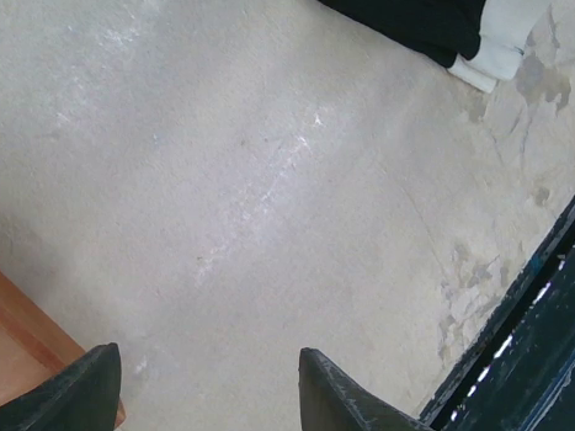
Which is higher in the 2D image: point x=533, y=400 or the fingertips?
the fingertips
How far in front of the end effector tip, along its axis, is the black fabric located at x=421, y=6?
0.209 metres
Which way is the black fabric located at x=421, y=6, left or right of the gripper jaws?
right
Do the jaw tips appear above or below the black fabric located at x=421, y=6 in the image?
below
